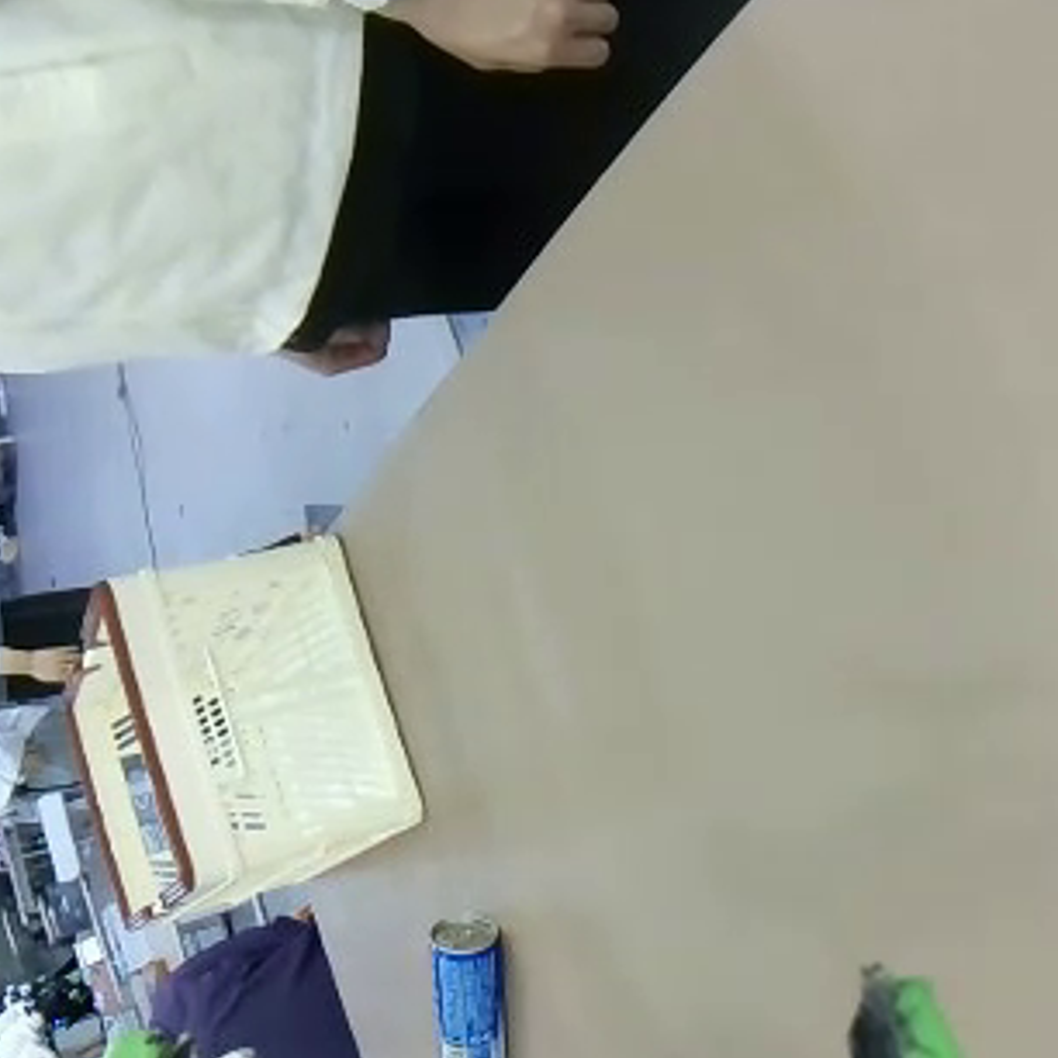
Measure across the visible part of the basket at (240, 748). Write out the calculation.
True size ≈ 26.8 cm
Edge pixels: (182, 567), (282, 887)
Size in the image = √((282 − 182)² + (887 − 567)²) = 335 px
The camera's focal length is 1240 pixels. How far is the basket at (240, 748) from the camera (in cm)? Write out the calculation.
Distance = focal length × true size ÷ size in the image = 1240 × 26.8 ÷ 335 = 99.2 cm
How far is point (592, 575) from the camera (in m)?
0.713
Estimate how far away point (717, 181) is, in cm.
54.5
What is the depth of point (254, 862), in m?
0.938
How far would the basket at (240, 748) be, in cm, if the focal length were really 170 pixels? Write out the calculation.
Distance = focal length × true size ÷ size in the image = 170 × 26.8 ÷ 335 = 13.6 cm
